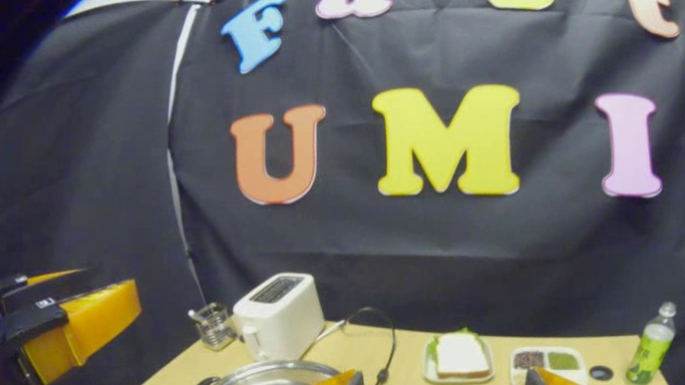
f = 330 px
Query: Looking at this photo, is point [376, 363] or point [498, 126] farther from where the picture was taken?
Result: point [498, 126]
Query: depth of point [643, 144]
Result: approximately 0.543 meters
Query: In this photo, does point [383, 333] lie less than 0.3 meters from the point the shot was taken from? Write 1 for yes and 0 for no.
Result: 0
